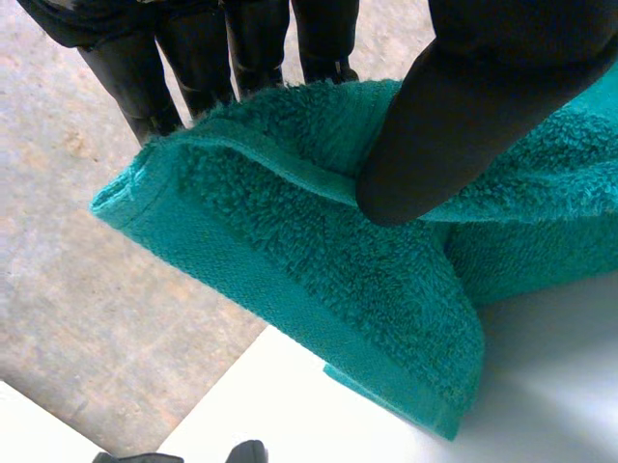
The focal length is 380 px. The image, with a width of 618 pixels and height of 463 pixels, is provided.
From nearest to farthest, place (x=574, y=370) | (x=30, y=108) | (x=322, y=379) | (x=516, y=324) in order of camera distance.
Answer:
(x=574, y=370) < (x=516, y=324) < (x=322, y=379) < (x=30, y=108)

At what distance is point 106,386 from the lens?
0.59 metres

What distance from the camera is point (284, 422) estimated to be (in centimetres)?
36.8

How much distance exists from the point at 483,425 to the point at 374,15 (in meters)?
0.66

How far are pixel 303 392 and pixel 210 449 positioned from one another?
0.548 ft

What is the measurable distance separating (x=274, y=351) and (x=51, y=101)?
0.48 metres

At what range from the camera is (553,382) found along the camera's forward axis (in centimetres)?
20.4

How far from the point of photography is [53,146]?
54.8 centimetres

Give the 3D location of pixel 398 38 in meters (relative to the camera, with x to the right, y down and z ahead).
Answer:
(0.157, -0.349, 0.668)

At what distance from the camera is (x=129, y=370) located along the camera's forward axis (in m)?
0.59

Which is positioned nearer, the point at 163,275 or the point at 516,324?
the point at 516,324

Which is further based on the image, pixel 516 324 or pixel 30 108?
pixel 30 108

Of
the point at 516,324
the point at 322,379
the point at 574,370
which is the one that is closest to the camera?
the point at 574,370

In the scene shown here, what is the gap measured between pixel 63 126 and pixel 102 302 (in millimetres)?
267

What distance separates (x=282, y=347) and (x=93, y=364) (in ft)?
1.00

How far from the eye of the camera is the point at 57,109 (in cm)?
54.6

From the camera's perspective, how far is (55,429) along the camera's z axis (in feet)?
1.77

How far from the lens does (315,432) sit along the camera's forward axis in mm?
319

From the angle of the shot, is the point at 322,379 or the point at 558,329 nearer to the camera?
the point at 558,329

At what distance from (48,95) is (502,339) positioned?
64.3cm

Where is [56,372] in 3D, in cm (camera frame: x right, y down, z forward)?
(-38.3, 20.9, 56.7)

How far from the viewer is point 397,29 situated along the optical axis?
0.67 meters

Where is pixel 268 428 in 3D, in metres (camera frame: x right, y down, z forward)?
(-0.041, 0.196, 0.380)
